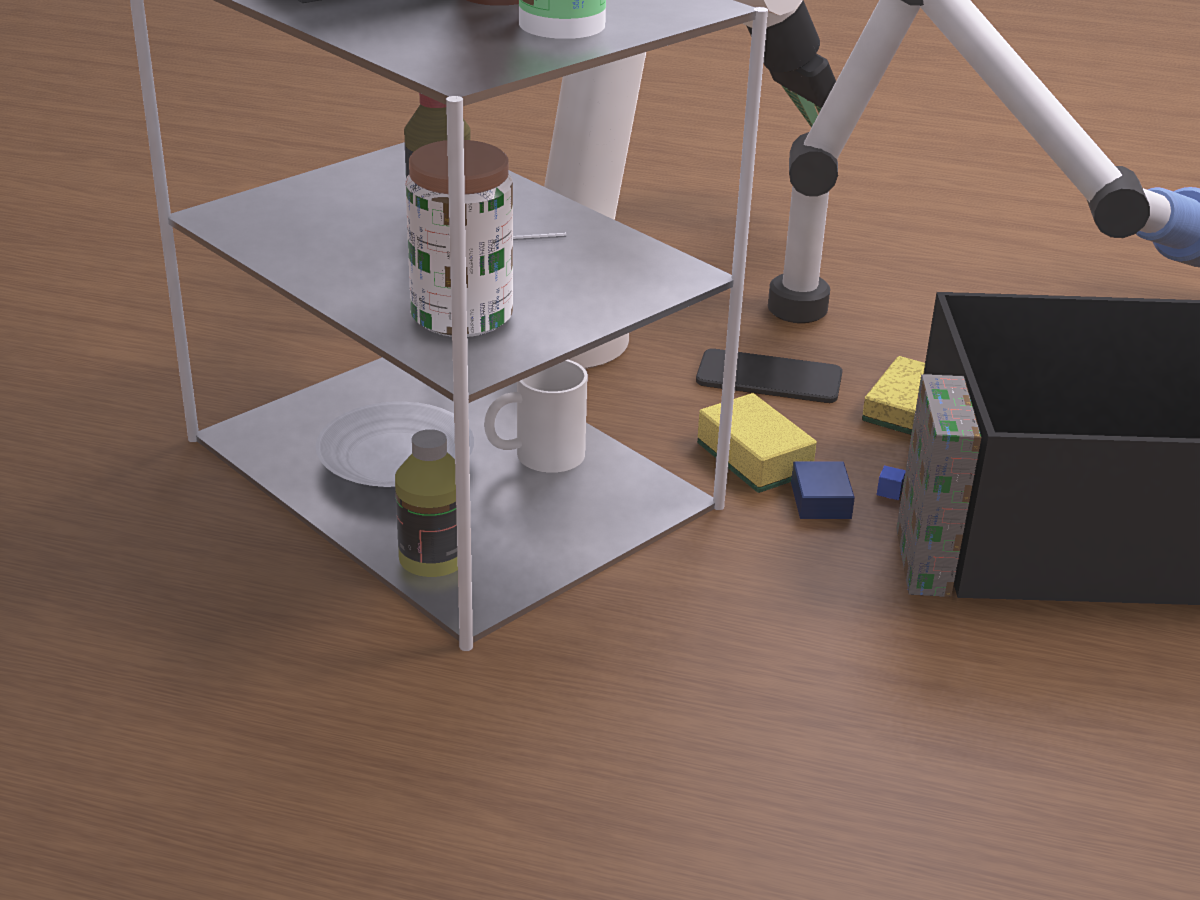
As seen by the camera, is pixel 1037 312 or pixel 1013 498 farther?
pixel 1037 312

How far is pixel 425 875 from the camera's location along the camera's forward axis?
112.6 cm

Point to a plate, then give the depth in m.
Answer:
[380,439], 1.580 m

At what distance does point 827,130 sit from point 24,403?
0.893 metres

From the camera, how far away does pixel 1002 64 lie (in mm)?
1596

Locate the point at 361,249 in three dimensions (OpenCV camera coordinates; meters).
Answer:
(-0.212, -0.178, 1.411)

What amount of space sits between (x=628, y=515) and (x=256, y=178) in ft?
2.985

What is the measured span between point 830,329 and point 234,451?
69.0cm

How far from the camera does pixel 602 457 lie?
1572 mm

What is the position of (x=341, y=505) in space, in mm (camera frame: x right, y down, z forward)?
(-242, 52, 1490)

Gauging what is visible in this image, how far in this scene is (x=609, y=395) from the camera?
168.6cm

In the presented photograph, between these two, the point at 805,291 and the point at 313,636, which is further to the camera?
the point at 805,291

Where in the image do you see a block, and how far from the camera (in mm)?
(822, 490), 1499 mm

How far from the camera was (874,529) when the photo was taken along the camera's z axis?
4.905ft

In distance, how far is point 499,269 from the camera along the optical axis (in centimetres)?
126.0

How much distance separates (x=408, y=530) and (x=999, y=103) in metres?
1.455

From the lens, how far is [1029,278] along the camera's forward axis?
1.947 metres

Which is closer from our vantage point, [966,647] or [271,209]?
[966,647]

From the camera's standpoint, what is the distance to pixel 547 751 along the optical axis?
123.4 cm
